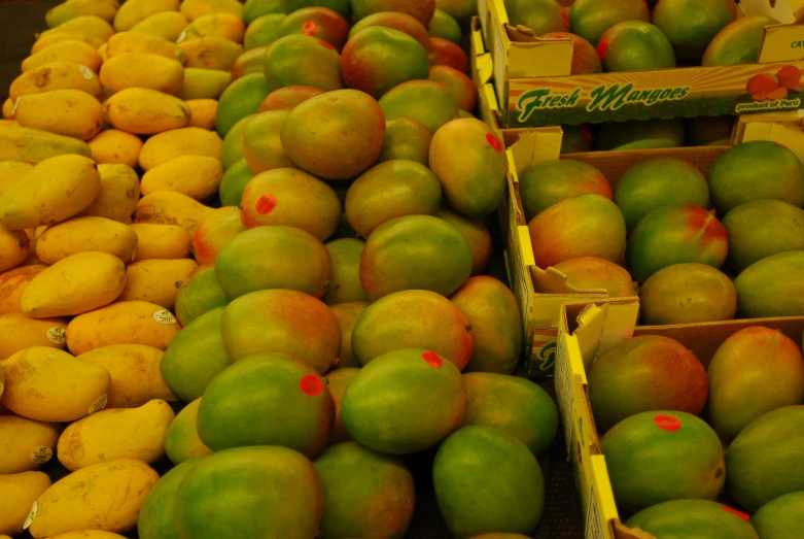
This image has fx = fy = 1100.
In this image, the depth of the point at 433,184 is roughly 103 cm.
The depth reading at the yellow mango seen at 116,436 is 96 cm.
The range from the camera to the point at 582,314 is 89 cm.
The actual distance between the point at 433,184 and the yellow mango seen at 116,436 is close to 36 cm.
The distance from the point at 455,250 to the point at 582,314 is 14 cm.
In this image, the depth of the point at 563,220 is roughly 103 cm.
